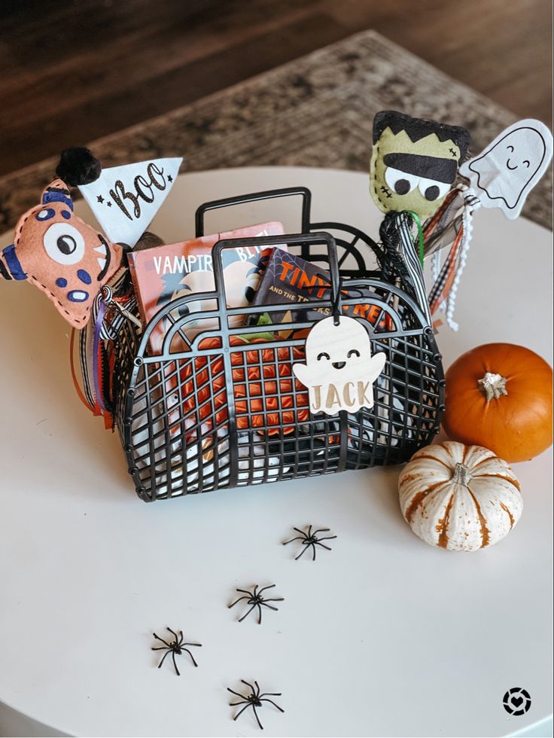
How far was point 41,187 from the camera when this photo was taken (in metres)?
2.19

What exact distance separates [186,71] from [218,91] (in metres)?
0.13

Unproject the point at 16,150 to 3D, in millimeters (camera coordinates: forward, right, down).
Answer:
(2066, -663, -556)

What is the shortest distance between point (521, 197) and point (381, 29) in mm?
2224

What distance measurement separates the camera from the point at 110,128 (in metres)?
2.37

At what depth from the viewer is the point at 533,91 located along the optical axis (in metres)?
2.71

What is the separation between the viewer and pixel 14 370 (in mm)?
1076

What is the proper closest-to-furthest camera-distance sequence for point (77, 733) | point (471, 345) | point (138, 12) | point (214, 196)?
point (77, 733)
point (471, 345)
point (214, 196)
point (138, 12)

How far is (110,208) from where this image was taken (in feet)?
2.81

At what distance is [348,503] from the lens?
0.94m

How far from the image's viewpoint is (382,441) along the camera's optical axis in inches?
36.4

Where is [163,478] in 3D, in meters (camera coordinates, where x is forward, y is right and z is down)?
(0.89, -0.12, 0.12)

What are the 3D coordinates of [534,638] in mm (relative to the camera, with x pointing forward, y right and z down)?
(837, 265, 278)

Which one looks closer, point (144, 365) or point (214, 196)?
point (144, 365)

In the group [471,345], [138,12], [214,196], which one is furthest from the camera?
[138,12]

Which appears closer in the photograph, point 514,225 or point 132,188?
point 132,188

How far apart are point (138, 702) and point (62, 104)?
1787 millimetres

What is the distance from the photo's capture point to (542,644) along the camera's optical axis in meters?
0.83

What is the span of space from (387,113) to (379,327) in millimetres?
233

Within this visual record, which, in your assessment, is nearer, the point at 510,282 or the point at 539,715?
the point at 539,715

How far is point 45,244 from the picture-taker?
2.61 ft

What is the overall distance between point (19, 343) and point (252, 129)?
5.05ft

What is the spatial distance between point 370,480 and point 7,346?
1.72 ft
